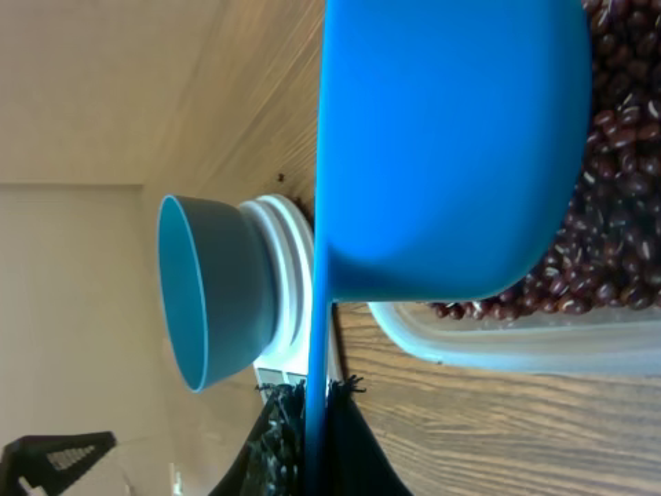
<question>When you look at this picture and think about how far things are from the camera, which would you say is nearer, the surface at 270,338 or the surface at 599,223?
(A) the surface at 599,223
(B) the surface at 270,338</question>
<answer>(A) the surface at 599,223</answer>
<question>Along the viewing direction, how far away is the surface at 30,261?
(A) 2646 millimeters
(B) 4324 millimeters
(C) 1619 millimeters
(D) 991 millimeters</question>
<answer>(D) 991 millimeters</answer>
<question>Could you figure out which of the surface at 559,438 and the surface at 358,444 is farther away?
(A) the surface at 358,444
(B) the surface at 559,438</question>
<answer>(B) the surface at 559,438</answer>
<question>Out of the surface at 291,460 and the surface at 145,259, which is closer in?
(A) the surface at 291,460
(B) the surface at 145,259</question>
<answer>(A) the surface at 291,460</answer>
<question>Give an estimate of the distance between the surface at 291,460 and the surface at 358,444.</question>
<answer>11 millimeters</answer>
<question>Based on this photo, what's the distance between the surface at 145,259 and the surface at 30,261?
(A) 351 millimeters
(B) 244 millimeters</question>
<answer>(B) 244 millimeters</answer>
